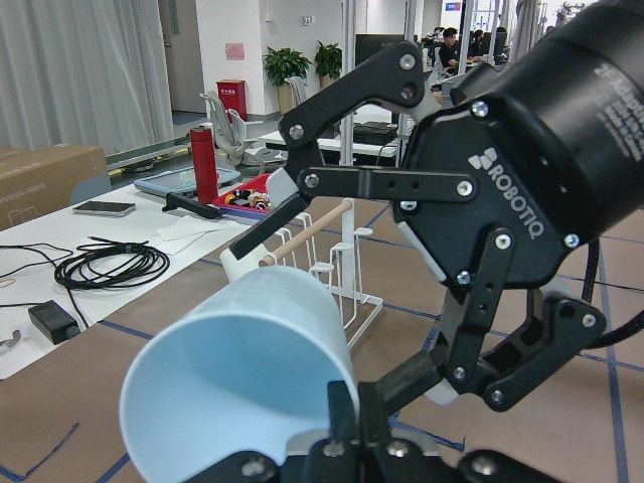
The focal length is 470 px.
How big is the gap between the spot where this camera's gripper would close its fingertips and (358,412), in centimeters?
2.3

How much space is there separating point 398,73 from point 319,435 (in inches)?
5.05

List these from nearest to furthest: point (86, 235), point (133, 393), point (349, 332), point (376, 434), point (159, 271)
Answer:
1. point (376, 434)
2. point (133, 393)
3. point (349, 332)
4. point (159, 271)
5. point (86, 235)

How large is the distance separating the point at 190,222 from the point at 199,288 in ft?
1.623

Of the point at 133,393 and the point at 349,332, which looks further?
the point at 349,332

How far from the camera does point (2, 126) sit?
323.8 cm

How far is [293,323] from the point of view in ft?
0.470

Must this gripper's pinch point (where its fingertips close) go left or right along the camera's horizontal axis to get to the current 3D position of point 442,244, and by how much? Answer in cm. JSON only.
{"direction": "right", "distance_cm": 3.4}

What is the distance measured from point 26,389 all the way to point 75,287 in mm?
407

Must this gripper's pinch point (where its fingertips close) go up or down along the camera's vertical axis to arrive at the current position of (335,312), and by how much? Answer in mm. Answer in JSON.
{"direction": "up", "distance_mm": 28}

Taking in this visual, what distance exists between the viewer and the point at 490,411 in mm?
565

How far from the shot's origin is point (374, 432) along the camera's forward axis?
125 mm

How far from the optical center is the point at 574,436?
0.530m

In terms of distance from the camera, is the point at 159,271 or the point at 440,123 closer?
the point at 440,123

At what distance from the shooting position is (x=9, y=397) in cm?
57.6

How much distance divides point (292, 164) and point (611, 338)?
15.9 centimetres

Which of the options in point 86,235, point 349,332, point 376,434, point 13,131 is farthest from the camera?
point 13,131

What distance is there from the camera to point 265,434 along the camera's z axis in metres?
0.186

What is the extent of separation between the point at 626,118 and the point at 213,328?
0.171 meters

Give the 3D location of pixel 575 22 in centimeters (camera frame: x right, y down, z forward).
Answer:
(8.9, -7.9, 16.5)

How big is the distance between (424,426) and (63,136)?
392.1 cm

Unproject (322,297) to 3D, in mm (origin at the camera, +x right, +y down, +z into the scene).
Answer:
(-1, 23, 197)

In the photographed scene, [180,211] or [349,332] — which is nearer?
[349,332]

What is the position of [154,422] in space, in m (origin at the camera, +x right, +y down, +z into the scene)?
(-0.057, 0.060, 0.156)

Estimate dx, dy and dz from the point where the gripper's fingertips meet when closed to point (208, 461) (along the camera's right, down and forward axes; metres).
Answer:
(-0.053, 0.019, 0.004)

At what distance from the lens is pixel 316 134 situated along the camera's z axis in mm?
180

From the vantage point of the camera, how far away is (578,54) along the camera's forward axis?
0.157 m
